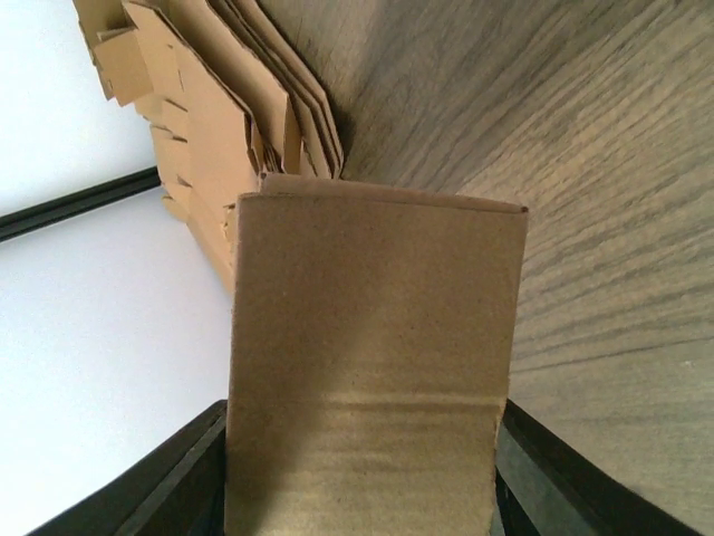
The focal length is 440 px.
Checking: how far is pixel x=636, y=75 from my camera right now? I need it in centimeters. Around 16.9 centimeters.
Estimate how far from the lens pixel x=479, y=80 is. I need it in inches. Around 8.9 inches.
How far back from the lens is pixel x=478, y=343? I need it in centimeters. Around 7.5 centimeters.
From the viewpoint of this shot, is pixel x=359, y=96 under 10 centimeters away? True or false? False.
